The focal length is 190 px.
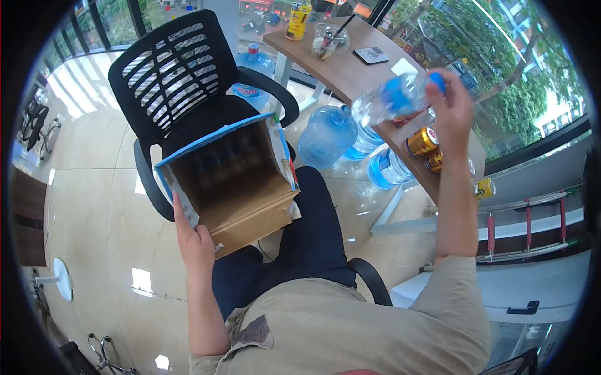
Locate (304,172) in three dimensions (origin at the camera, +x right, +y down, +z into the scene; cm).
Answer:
(-0.3, -6.0, 66.6)

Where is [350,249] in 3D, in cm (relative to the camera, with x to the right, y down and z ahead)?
(29.9, 38.9, 119.9)

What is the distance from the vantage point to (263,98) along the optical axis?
107.7 cm

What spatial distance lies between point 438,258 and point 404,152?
0.293m

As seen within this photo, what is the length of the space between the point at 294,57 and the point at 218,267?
26.37 inches

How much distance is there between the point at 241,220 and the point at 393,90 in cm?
36.2

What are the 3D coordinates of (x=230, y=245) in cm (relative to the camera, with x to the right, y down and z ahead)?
(-16.5, 12.4, 39.1)

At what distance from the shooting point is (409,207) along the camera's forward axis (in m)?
1.515

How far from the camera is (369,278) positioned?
19.35 inches

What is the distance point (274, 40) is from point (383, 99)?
1.519ft

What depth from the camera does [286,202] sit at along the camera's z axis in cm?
40.8

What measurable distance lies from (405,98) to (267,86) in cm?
56.2

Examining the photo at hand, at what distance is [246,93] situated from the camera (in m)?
1.011

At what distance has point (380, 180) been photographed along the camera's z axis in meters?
1.234

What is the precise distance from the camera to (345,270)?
508mm

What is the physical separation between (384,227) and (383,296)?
79.6 cm

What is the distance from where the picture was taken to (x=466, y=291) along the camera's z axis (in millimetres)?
198

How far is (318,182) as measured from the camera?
2.183 ft
